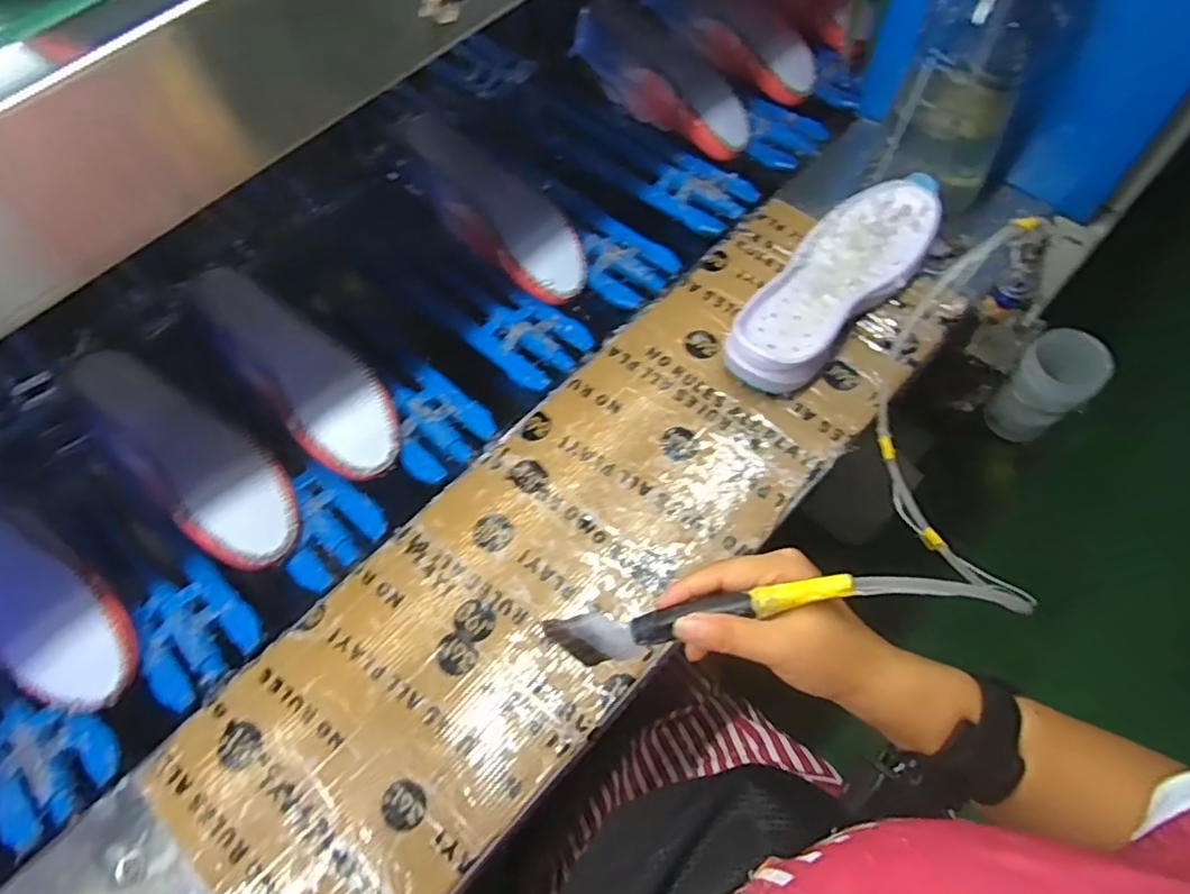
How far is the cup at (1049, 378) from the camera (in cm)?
72.5
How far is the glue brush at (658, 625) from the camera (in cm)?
36.4
